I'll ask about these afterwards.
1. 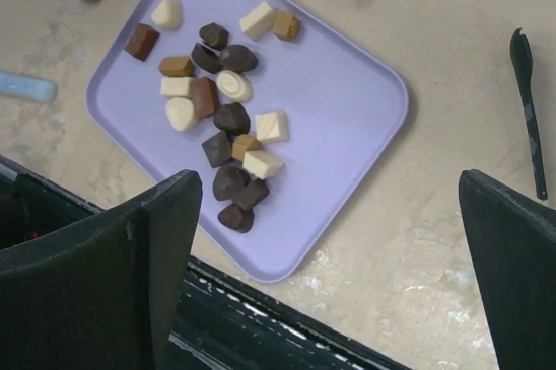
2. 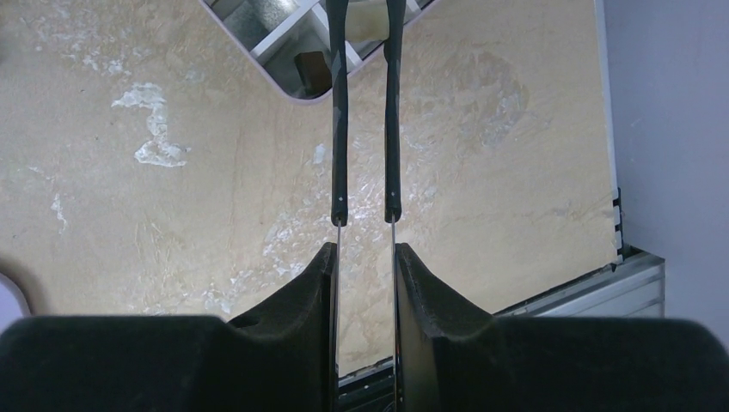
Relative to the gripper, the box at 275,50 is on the left.
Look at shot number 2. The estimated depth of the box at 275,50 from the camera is 23 cm.
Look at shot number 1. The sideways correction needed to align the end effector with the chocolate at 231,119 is 9 cm left.
